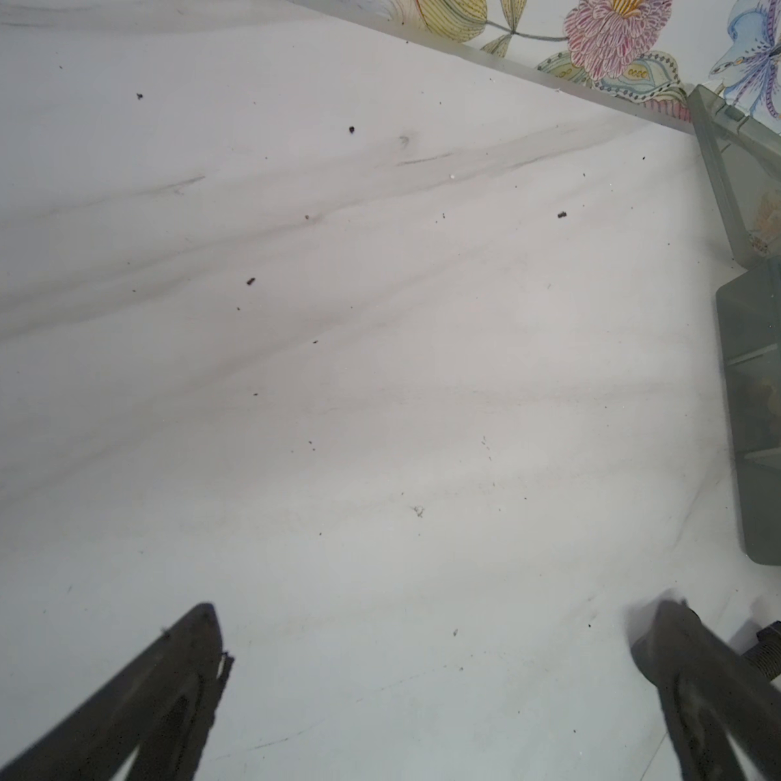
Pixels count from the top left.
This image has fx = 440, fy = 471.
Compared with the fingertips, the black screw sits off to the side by nineteen centimetres to the right.
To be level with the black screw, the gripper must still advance nine centimetres.
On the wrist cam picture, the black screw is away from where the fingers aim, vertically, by fifteen centimetres down.
